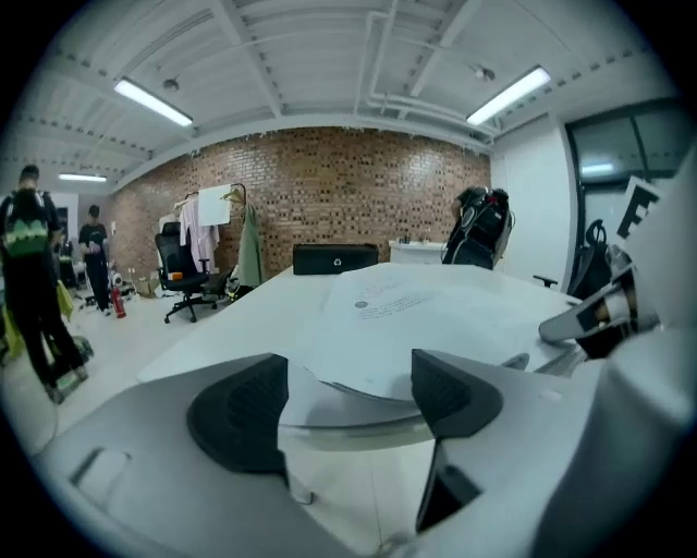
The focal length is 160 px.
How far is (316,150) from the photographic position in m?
1.89

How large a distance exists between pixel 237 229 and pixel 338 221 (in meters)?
1.49

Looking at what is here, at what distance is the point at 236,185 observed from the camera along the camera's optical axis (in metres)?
1.63

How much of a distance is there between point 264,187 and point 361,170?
4.451 feet

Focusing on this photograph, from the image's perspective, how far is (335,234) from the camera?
2.18 meters

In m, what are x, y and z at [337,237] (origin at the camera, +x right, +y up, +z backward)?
(-0.179, 0.515, -2.188)

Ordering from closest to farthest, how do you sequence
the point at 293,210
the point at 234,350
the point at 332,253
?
the point at 234,350 → the point at 332,253 → the point at 293,210

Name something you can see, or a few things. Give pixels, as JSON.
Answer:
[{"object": "book", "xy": [403, 317]}]

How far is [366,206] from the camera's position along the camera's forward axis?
2105mm

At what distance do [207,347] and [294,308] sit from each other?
131mm

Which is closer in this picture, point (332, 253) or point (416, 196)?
point (332, 253)

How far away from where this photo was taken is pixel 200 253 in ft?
5.56

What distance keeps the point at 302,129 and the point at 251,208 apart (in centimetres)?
135.7

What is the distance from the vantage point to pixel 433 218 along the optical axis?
2.17 metres

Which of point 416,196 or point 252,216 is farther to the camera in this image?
point 416,196

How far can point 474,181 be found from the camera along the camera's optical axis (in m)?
2.05

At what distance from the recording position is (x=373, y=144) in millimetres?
1899

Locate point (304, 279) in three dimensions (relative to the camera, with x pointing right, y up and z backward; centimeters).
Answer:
(-11.5, -1.2, -40.3)
